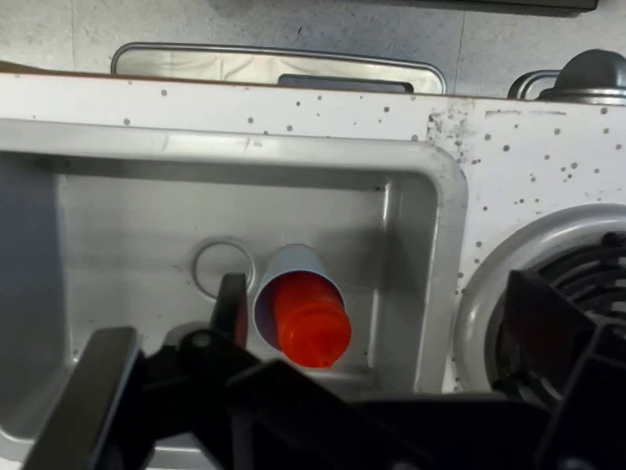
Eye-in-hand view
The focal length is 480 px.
Depth reading at the tiny red toy sauce bottle at (311, 323)? (in cm) -> Measured from the camera, the tiny red toy sauce bottle at (311, 323) is 22.2cm away.
What's the distance to the small light-blue cup at (295, 258) from the camera position? (in cm) -> From the lens, the small light-blue cup at (295, 258) is about 27.2cm away.
What's the range from the camera to the rectangular grey metal sink at (206, 147)? (in cm) -> From where the picture was taken, the rectangular grey metal sink at (206, 147) is about 22.7cm away.
